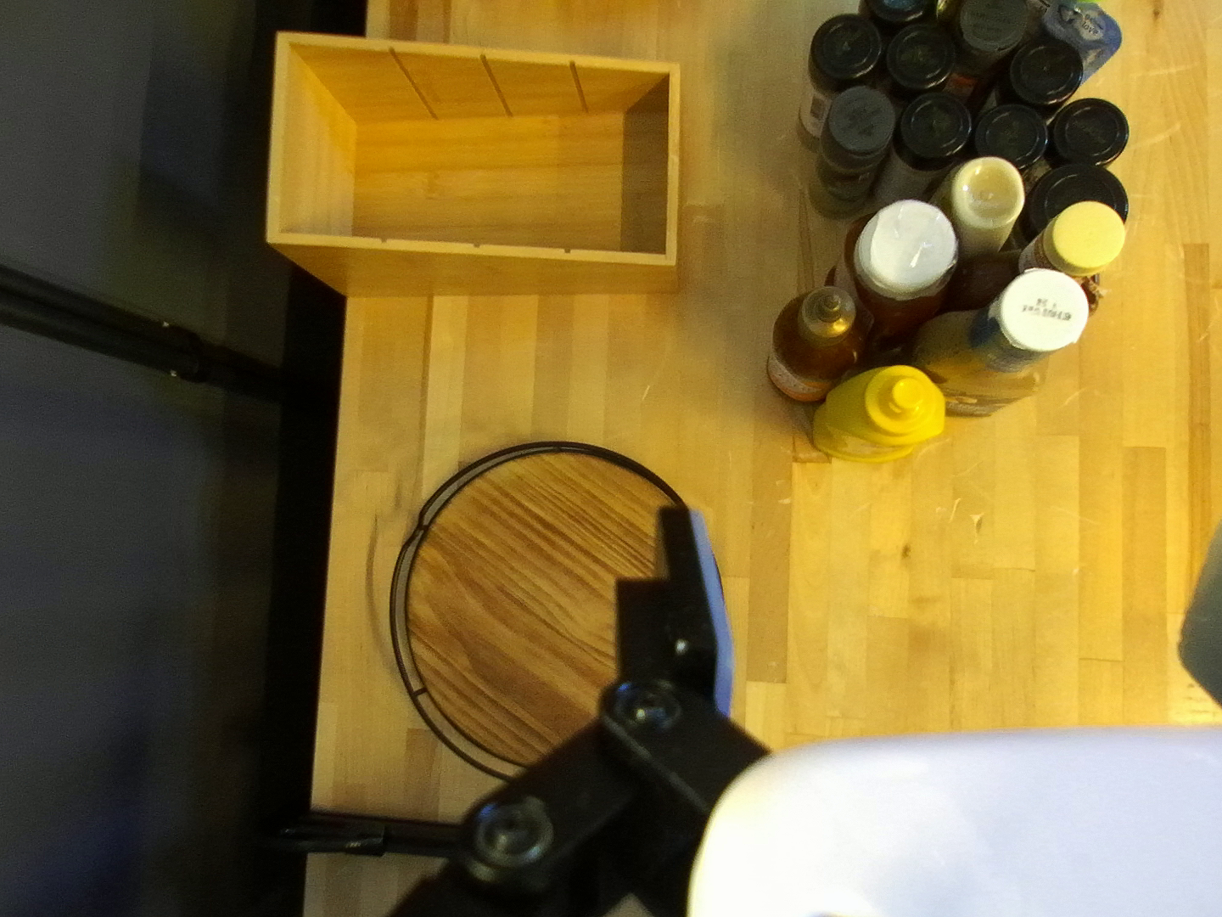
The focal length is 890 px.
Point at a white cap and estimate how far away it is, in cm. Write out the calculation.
Position in the image: (909, 240)
Endpoints: (870, 285), (942, 212)
Span in pixels = sqrt((942 - 870)**2 + (285 - 212)**2) = 103 px
True span ~ 5.8 cm
Depth = focal length * true span / span in pixels = 890 * 5.8 / 103 = 50.1 cm
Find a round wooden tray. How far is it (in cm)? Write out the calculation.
Position in the image: (535, 530)
Endpoints: (451, 747), (578, 443)
Span in pixels = sqrt((578 - 451)**2 + (747 - 443)**2) = 329 px
True span ~ 24.1 cm
Depth = focal length * true span / span in pixels = 890 * 24.1 / 329 = 65.2 cm
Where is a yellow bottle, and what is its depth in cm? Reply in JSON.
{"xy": [881, 412], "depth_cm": 51.7}
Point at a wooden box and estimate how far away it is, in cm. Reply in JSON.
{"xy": [473, 166], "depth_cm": 70.1}
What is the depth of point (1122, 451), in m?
0.624
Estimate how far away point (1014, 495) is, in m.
0.632
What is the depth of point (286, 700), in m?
0.905
